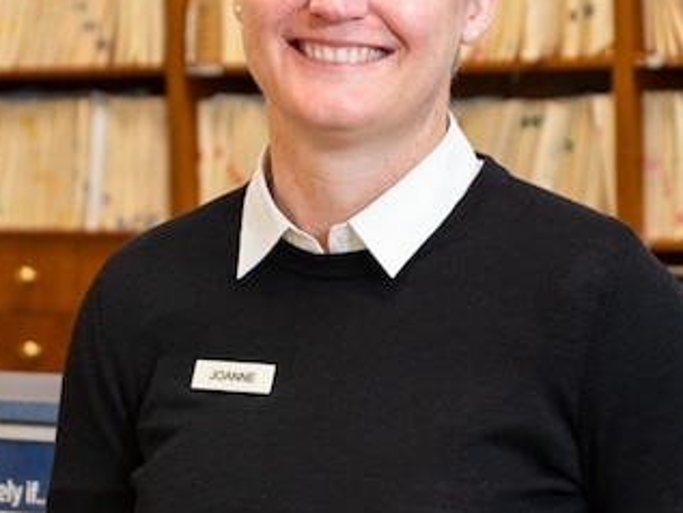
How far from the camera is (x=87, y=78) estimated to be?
5.18m

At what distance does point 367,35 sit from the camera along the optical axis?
4.34 feet

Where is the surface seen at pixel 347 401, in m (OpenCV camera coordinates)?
(0.00, 0.08, 1.29)

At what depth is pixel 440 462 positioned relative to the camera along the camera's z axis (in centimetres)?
126

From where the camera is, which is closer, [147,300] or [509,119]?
[147,300]

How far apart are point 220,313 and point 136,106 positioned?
356 centimetres

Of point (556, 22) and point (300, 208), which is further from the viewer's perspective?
point (556, 22)

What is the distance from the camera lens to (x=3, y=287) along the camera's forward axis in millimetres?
4996

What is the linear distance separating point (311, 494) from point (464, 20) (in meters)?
0.31

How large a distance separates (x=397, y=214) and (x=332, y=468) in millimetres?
159

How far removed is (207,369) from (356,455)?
121 mm

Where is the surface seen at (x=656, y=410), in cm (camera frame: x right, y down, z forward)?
(17, 9, 124)

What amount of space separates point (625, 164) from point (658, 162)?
7 cm

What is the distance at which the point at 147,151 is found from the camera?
4.88 m

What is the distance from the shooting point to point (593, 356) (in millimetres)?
1259

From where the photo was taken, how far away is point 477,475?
49.6 inches

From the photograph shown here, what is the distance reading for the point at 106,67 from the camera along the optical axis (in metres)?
4.85

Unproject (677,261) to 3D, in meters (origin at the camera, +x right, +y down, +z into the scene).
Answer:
(0.67, 0.01, 4.46)

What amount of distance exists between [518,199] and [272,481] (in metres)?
0.23

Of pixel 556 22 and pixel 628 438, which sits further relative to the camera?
pixel 556 22

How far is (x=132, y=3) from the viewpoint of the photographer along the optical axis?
15.8 ft
